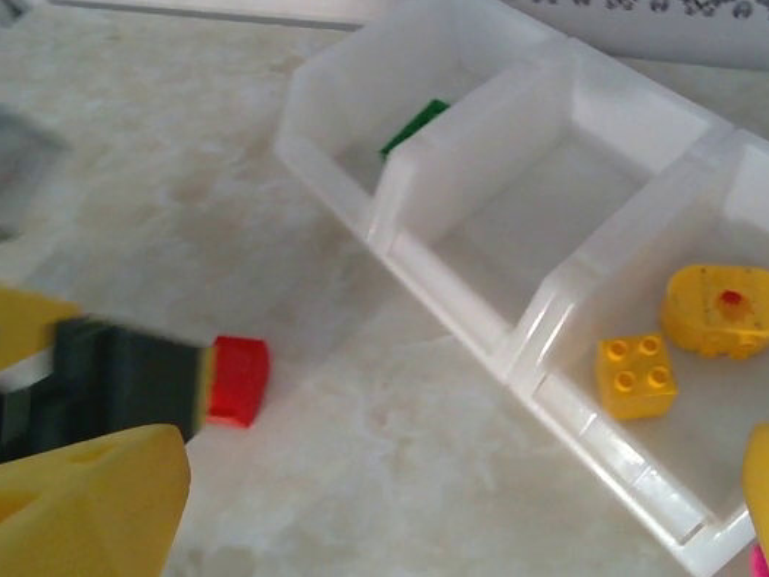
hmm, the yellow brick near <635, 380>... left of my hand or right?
right

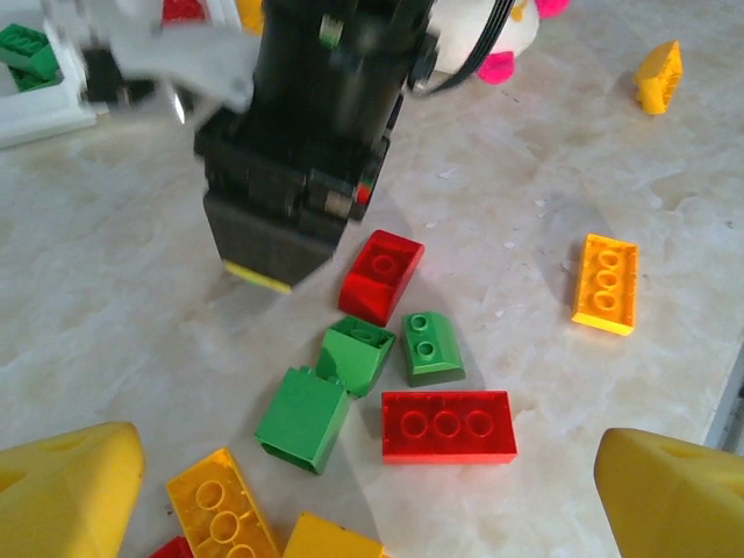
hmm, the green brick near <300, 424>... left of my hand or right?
left

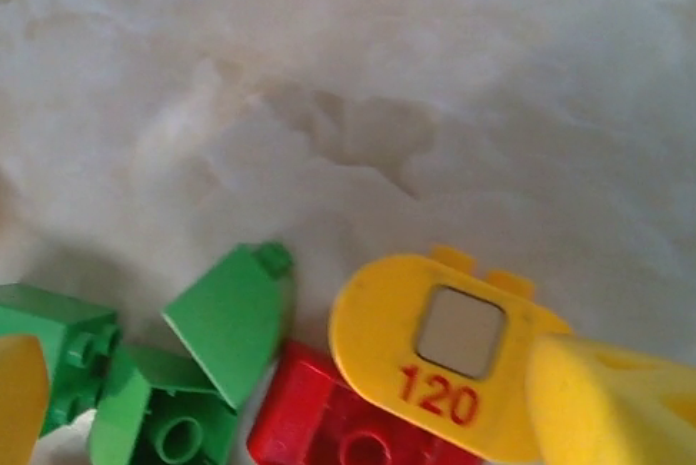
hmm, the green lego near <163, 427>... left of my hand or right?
left

